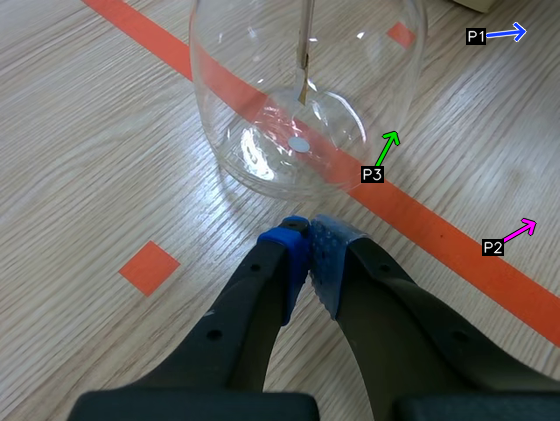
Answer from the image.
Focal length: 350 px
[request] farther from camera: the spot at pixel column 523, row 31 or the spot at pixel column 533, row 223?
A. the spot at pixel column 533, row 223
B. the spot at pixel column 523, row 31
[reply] B
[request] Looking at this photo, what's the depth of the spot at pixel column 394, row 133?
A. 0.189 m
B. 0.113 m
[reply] A
